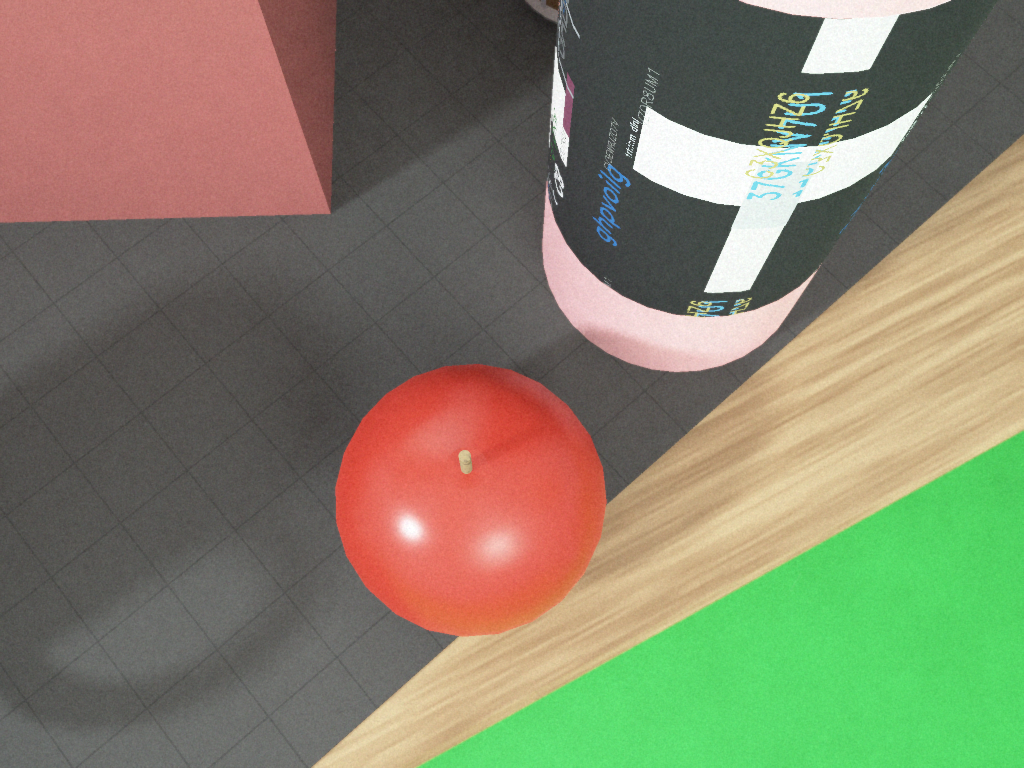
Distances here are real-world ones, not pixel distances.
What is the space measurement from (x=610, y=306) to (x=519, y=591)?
0.08m

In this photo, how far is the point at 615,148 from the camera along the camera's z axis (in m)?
0.20

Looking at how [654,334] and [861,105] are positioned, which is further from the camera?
[654,334]

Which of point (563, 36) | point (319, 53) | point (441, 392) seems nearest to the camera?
point (563, 36)

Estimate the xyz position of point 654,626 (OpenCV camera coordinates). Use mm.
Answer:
(37, 63, 267)

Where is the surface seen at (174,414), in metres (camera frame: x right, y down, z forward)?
(-0.093, 0.008, 0.283)

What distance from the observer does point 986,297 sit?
29.7 centimetres

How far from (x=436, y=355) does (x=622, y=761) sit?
0.63m

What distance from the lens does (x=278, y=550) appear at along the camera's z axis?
27.1 centimetres

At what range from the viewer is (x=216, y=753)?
25.5cm

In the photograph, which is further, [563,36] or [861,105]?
[563,36]

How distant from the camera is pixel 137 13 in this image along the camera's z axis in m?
0.22

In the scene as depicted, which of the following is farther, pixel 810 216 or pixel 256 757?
pixel 256 757

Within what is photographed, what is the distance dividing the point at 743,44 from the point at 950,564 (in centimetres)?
82.6

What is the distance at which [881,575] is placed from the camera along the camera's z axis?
0.88 metres

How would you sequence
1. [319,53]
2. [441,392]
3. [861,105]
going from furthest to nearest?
[319,53], [441,392], [861,105]

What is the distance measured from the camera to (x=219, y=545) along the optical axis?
0.27 metres

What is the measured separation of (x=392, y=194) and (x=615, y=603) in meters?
0.14

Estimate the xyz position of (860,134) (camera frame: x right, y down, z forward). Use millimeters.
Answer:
(60, -43, 178)

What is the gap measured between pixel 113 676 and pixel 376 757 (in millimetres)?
70

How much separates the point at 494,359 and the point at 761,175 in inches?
4.65

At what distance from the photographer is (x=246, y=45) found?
229 millimetres

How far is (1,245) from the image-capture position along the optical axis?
0.30m
